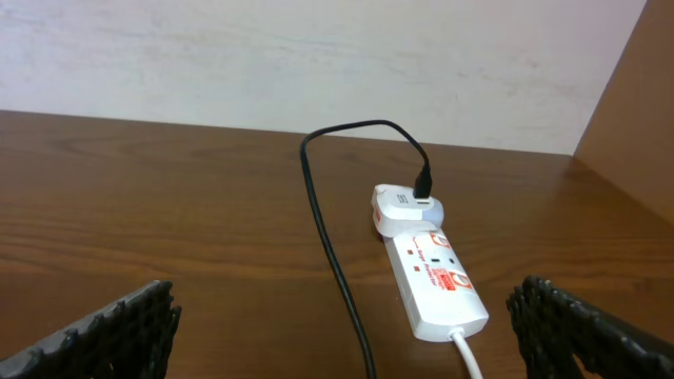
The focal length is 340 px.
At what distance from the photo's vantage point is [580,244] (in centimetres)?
41.3

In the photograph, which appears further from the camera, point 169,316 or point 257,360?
point 257,360

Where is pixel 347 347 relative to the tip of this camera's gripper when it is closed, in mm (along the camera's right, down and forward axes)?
(10, 89, 169)

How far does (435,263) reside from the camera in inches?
12.73

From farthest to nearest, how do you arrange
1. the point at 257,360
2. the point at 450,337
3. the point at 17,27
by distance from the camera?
the point at 17,27 > the point at 450,337 > the point at 257,360

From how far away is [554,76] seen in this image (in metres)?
0.601

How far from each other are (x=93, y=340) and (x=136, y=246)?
303 millimetres

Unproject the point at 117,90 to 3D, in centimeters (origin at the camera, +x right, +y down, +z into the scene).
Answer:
(-35.2, -15.9, 55.0)

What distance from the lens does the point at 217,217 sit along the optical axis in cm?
38.3

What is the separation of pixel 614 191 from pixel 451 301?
45.4 cm

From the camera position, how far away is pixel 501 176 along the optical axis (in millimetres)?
546

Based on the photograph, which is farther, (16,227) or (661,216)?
(661,216)

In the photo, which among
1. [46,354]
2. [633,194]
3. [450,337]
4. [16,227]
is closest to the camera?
[46,354]

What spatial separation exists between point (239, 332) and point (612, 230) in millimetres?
483

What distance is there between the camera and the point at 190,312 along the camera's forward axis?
27.6cm

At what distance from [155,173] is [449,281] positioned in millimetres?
382

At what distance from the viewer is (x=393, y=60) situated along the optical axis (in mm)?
567

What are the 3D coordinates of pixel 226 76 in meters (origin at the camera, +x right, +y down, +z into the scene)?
(-0.175, -0.183, 0.558)

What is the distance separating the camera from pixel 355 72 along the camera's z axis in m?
0.572

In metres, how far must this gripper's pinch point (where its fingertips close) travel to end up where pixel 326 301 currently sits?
0.214

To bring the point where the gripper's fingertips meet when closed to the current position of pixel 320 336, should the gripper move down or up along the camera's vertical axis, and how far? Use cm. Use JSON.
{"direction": "down", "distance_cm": 8.3}

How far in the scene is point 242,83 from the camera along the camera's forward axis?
56.6cm

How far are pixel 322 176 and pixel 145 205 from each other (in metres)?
0.225

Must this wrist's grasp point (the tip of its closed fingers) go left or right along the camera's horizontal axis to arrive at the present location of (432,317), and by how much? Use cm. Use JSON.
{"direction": "right", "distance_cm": 7.9}

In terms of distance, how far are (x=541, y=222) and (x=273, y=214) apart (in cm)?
34.7

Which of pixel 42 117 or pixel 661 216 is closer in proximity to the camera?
pixel 661 216

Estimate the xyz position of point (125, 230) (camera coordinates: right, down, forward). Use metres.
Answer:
(-0.216, 0.044, 0.352)
